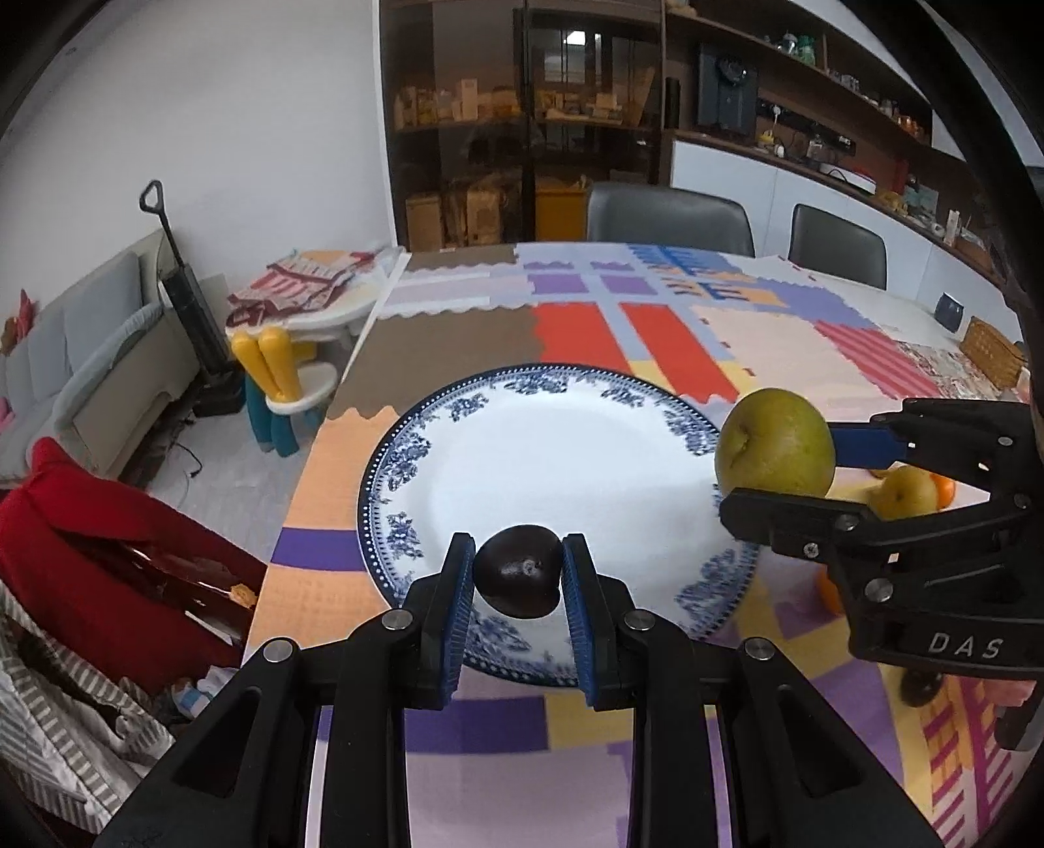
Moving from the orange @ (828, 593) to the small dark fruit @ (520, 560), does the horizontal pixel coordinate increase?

no

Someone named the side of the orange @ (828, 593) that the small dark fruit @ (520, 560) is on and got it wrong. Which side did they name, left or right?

right

